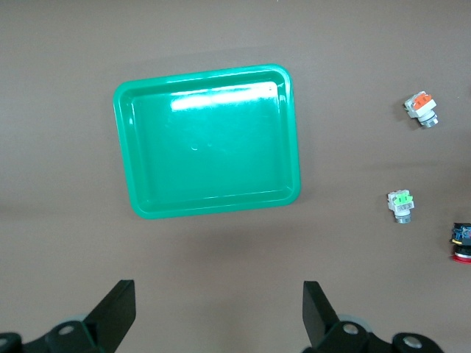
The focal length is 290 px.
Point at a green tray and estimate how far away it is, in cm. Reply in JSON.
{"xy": [130, 154], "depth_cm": 54.0}
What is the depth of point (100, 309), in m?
0.119
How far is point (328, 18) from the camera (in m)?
0.523
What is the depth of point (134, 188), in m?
0.547
